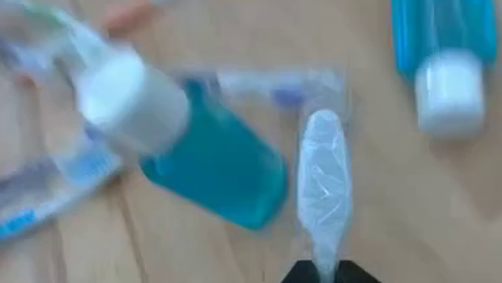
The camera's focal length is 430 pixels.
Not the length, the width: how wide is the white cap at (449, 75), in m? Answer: 0.022 metres.
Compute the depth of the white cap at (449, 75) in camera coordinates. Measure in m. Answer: 0.147 metres.
